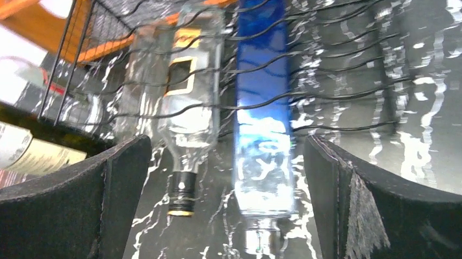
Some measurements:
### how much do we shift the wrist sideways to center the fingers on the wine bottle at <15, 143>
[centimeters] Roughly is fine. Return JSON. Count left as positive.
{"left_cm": 24}

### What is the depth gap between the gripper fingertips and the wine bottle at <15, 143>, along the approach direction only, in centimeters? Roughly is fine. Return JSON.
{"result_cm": 9}

